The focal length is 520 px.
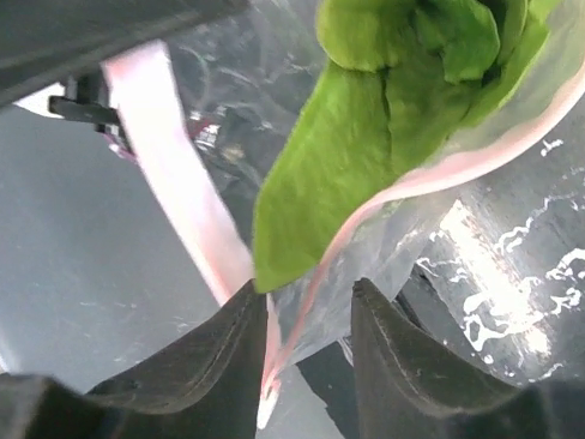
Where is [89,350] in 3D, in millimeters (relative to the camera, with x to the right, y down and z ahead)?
(-233, 151, 605)

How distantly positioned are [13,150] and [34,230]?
0.095m

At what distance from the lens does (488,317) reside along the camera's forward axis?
0.399 meters

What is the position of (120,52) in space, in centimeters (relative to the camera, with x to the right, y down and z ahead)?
(-3.9, -3.8, 12.1)

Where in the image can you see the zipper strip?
[271, 364]

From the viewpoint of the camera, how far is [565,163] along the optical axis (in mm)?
359

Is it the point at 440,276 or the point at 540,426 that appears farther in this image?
the point at 440,276

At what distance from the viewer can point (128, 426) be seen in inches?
1.75

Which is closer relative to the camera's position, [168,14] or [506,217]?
[168,14]

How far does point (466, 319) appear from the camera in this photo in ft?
1.335

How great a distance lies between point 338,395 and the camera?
0.468 m

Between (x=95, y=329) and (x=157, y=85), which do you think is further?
(x=95, y=329)

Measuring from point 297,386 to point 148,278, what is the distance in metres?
0.192

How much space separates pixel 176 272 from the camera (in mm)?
530

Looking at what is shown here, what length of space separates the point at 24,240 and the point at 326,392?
0.402 m

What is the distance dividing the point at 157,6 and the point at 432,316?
0.360 metres

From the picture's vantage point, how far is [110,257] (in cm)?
56.6

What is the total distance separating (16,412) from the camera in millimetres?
33
